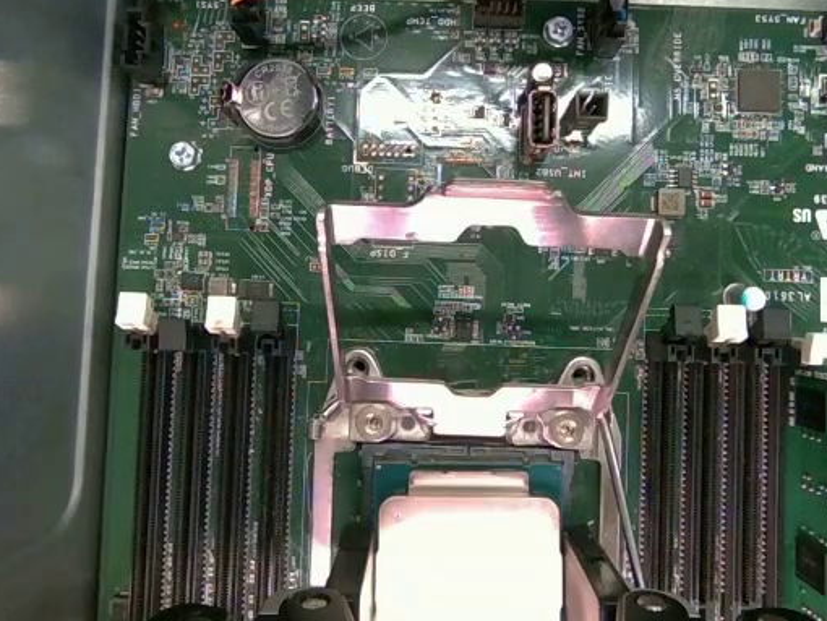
open gripper how much for the chip at (758, 83)? Answer: 1.1 cm
If I'm looking through this camera, how far away is the chip at (758, 83)? Answer: 16.4 cm
